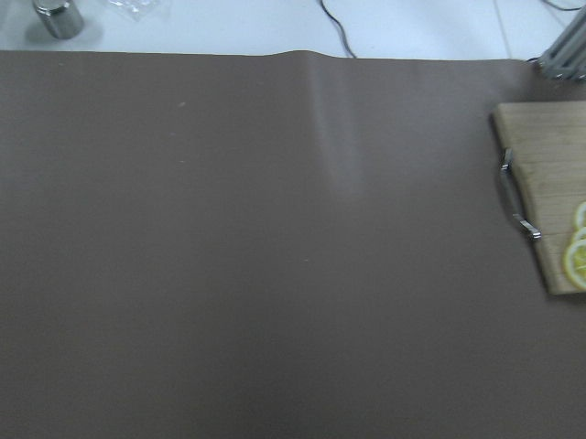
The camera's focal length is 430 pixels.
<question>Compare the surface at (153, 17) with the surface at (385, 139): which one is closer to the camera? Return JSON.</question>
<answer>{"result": "surface at (385, 139)"}</answer>
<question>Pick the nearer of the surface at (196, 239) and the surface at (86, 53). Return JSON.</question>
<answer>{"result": "surface at (196, 239)"}</answer>
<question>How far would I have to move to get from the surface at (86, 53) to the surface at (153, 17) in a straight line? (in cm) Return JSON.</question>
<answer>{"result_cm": 20.5}</answer>
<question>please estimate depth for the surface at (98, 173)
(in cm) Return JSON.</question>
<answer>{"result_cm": 48.2}</answer>
